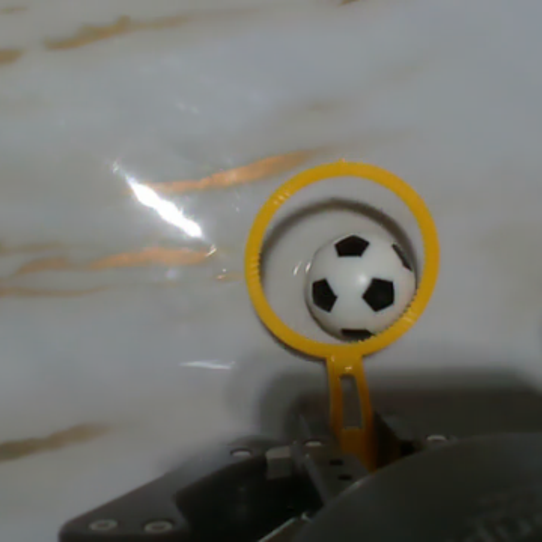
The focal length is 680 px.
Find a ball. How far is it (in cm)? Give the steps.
Location: (360, 294)
Edge pixels: (309, 309), (410, 259)
Apparent size = √((410 - 309)² + (309 - 259)²) = 113 px
Physical size ≈ 3.6 cm
Distance = focal length × physical size / apparent size = 680 × 3.6 / 113 = 21.7 cm
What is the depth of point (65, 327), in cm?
24.0
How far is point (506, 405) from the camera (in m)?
0.24
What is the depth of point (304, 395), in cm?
24.0
